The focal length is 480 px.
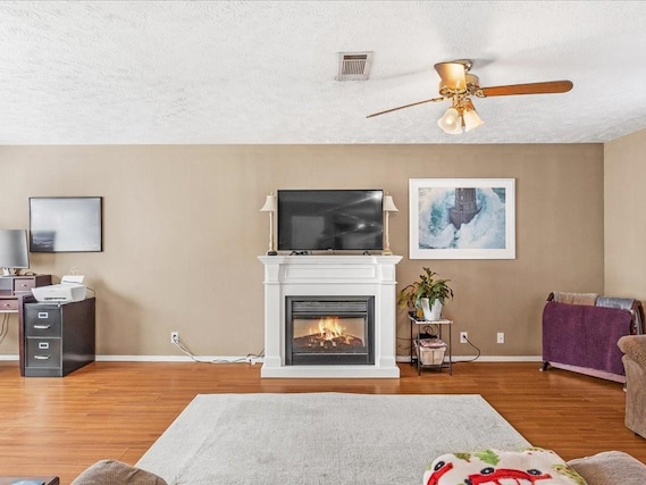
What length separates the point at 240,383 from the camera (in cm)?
464

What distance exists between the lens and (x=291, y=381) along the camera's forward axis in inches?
186

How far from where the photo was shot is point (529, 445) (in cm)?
313

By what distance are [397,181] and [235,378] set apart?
107 inches

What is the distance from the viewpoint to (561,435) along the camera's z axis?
3.35m

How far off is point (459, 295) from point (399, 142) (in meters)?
1.83

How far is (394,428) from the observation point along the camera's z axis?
345cm

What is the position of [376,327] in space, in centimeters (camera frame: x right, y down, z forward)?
(55, 88, 501)

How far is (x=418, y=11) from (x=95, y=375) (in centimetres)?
446

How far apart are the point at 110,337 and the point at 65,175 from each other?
1.89 metres

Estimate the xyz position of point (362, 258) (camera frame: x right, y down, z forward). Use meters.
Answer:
(0.41, 0.16, 5.01)

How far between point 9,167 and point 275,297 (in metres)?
3.36

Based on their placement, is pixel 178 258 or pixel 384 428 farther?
pixel 178 258

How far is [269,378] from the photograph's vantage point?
4.81 metres

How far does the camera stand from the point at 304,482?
2.69 m

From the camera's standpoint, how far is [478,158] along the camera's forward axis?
538cm

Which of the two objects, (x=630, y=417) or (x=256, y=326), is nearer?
(x=630, y=417)

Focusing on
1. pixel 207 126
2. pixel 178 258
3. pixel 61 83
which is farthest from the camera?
pixel 178 258

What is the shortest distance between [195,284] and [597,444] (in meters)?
4.03

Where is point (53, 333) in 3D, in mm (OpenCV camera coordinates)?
(-2692, 909, 4855)

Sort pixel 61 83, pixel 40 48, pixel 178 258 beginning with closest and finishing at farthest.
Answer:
pixel 40 48 < pixel 61 83 < pixel 178 258

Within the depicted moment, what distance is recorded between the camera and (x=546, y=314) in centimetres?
498

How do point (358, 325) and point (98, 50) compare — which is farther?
point (358, 325)
